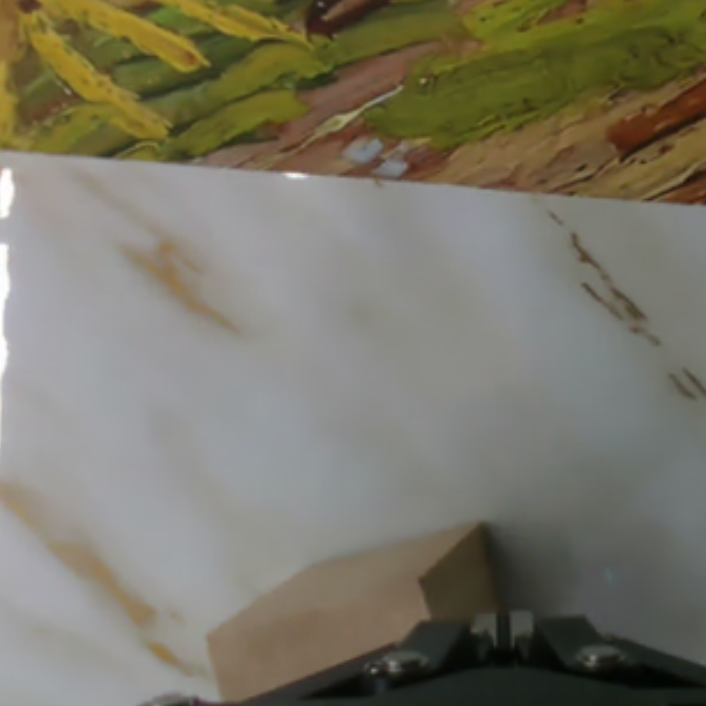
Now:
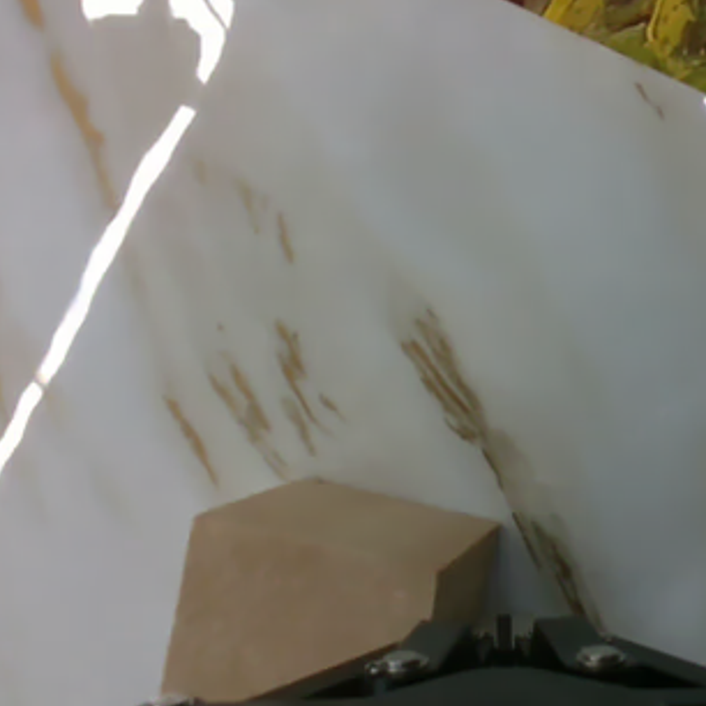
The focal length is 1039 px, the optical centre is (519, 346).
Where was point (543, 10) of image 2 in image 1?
out of view
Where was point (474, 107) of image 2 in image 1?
out of view
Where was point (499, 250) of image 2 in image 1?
out of view
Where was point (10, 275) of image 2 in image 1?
out of view
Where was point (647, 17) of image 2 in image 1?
out of view
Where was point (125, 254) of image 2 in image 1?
out of view
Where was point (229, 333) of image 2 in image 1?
out of view
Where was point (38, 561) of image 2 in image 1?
out of view
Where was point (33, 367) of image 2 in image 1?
out of view
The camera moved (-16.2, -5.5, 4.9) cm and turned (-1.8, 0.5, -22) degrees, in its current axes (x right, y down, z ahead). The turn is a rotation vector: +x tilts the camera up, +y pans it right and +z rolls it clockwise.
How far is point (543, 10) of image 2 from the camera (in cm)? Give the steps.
In image 1: out of view, so can't triangulate
Depth ≈ 28.1 cm
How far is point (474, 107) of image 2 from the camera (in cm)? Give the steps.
In image 1: out of view, so can't triangulate
Depth ≈ 28.4 cm
